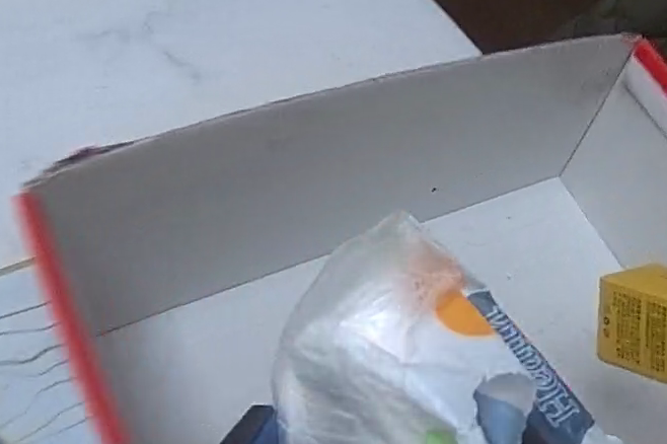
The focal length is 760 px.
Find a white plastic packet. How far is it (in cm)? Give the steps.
Position in the image: (400, 397)
Endpoints: (274, 390), (527, 414)
Span in the image = sqrt((527 - 274)^2 + (414 - 390)^2) = 254 px
Real span ≈ 4.5 cm
Distance from the camera = focal length * real span / span in the image = 760 * 4.5 / 254 = 13.5 cm
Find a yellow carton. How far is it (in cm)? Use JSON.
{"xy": [665, 319], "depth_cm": 23.7}
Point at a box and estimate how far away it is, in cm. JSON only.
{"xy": [559, 164], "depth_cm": 40.4}
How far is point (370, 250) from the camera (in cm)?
14.8
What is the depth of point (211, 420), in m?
0.30
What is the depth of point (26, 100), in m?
0.36
